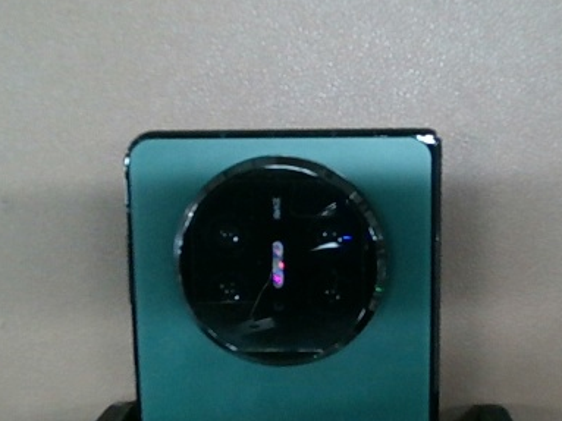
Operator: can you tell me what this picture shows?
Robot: a teal green phone with a big round black camera module on its back, in front of a plain beige surface.
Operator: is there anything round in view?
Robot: yes, there's a round black shape in view.
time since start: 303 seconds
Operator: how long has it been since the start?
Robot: it's been 303 seconds since the start.
Operator: The green phone at pixel column 285, row 346 — depth, in inches?
Robot: 5.0 in from the camera.
Operator: please estimate depth for the point at column 492, row 272
Measure in inches.
Robot: Looks like 5.2 in.
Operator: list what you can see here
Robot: green phone, beige surface, dark gripper tips
